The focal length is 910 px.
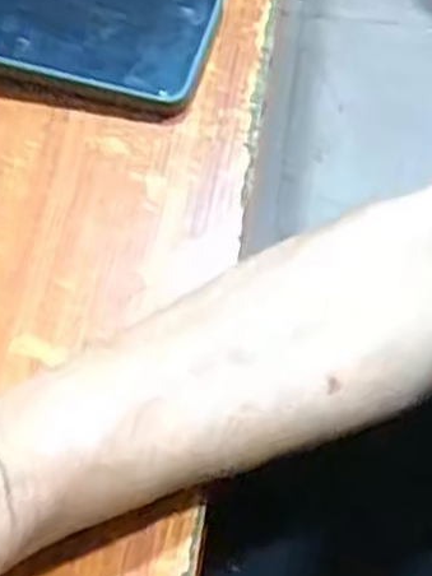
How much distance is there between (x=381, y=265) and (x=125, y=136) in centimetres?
14.0

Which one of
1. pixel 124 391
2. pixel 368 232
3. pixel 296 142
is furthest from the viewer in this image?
pixel 296 142

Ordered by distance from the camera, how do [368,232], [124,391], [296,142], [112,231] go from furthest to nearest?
[296,142] > [112,231] > [368,232] > [124,391]

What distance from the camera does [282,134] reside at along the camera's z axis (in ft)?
3.929

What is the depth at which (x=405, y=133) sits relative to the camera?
4.093ft

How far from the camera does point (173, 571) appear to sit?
317 mm

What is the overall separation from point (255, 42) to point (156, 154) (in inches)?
3.16

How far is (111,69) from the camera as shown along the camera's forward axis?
41.6 cm

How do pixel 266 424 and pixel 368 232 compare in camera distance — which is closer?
pixel 266 424

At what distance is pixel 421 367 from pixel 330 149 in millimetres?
919

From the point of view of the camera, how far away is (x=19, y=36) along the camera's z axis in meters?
0.425

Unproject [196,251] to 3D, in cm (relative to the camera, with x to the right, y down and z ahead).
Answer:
(-0.8, -1.5, 38.3)

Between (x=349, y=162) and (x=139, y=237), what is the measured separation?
0.873 meters

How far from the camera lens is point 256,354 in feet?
1.045

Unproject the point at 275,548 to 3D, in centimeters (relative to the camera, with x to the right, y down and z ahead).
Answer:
(2.7, 11.9, 41.6)

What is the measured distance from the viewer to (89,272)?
1.251 feet

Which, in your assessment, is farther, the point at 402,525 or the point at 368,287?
the point at 402,525

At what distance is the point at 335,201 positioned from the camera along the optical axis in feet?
3.939

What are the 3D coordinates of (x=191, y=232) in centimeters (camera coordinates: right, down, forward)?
(-1.0, -2.3, 38.8)

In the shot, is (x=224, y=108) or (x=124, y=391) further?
(x=224, y=108)

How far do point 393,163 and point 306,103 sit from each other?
0.465ft

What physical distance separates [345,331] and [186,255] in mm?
84

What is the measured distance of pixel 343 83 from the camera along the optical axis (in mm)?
1250
